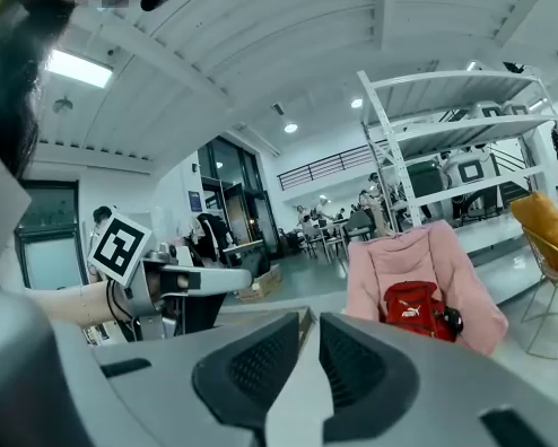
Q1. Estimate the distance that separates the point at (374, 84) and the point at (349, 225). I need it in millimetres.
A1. 2084 mm or so.

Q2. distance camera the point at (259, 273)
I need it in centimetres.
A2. The camera is 240.6 cm from the point at (259, 273).

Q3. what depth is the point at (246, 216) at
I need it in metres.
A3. Close to 4.405 m.

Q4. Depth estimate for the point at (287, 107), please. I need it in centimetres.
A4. 500.4 cm, roughly.

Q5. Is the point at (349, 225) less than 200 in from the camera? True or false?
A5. True.

